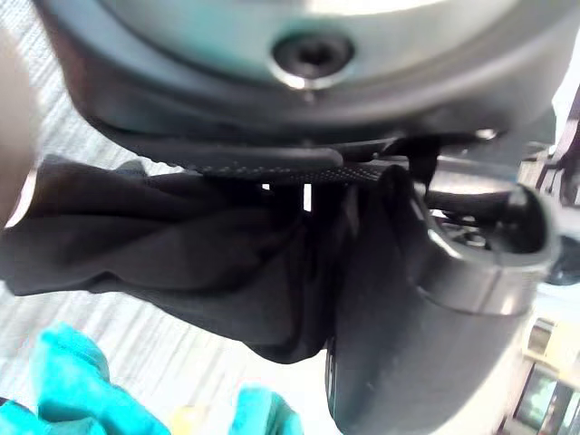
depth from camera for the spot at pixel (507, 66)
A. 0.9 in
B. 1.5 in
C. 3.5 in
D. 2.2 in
B
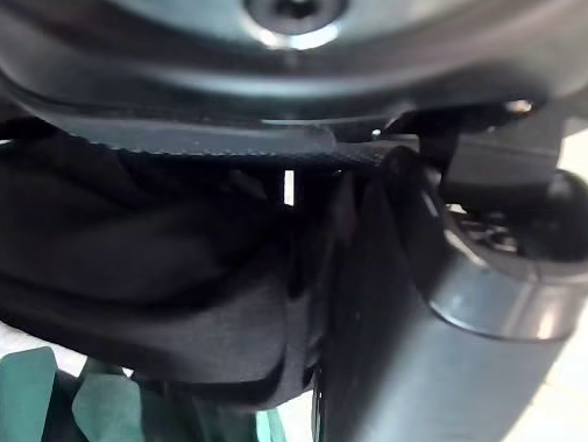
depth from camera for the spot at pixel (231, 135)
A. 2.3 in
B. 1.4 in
A
